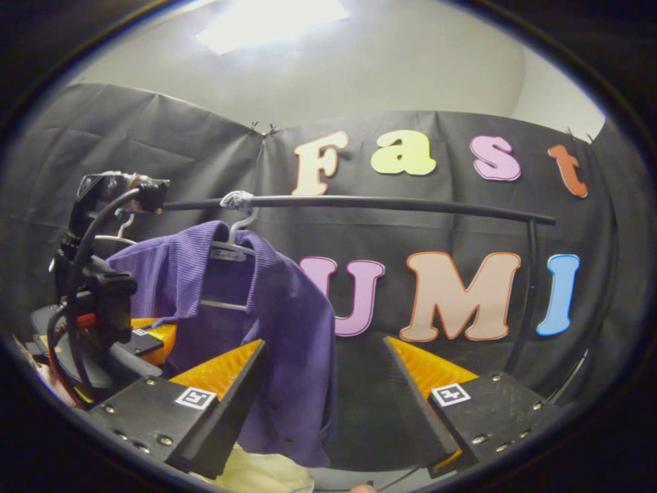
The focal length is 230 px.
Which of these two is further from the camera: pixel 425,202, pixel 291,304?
Pixel 291,304
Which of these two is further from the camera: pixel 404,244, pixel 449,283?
Pixel 404,244
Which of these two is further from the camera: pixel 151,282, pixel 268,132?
Pixel 268,132
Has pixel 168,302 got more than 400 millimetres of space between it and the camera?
No
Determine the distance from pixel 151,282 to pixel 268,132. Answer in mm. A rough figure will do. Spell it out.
One thousand two hundred seventeen millimetres
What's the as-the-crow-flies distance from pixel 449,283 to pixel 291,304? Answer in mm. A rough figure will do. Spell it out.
Four hundred forty-four millimetres
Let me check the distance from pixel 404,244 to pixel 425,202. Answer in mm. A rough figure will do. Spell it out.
Three hundred seventy-two millimetres
